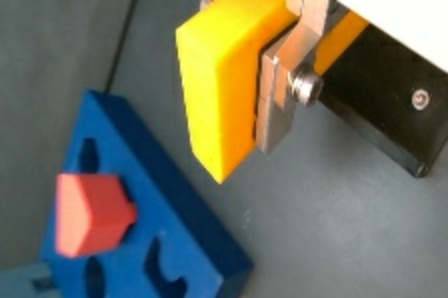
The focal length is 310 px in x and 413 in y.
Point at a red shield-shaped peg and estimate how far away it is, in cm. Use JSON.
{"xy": [93, 215], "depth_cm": 25.5}
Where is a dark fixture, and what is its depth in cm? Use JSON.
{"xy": [391, 103], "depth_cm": 21.3}
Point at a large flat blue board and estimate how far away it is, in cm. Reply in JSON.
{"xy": [137, 259], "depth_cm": 29.5}
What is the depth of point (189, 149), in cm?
32.5
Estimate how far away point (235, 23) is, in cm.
11.5
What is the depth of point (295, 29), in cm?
11.6
